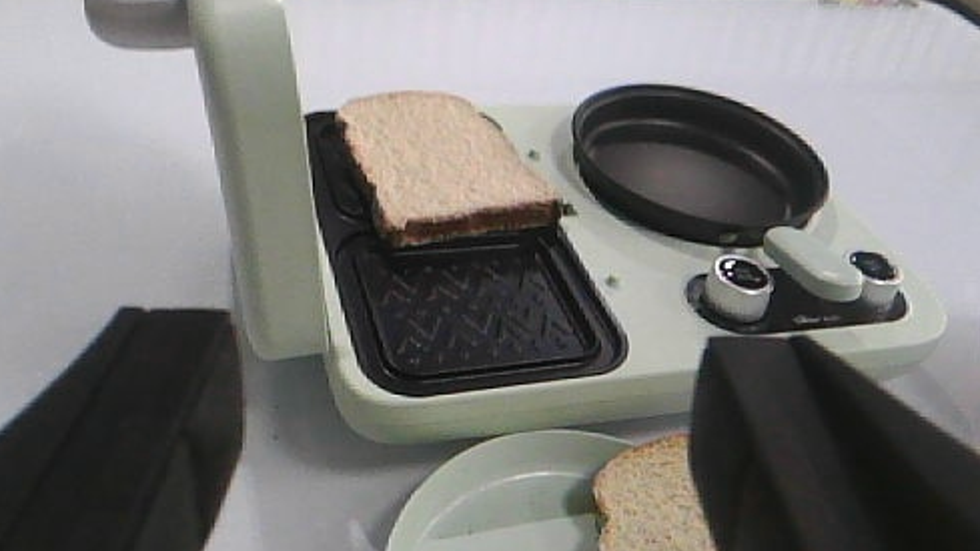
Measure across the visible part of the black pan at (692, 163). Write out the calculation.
Real size ≈ 15.8 cm
Edge pixels: (574, 135), (825, 198)
Size in pixels = √((825 - 574)² + (198 - 135)²) = 259 px
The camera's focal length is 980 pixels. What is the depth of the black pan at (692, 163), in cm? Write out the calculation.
Distance from the camera = focal length × real size / size in pixels = 980 × 15.8 / 259 = 59.8 cm
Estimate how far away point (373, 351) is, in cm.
46.1
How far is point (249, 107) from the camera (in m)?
0.329
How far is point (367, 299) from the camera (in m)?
0.488
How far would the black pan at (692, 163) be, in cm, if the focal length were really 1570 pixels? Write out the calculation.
Distance from the camera = focal length × real size / size in pixels = 1570 × 15.8 / 259 = 95.8 cm
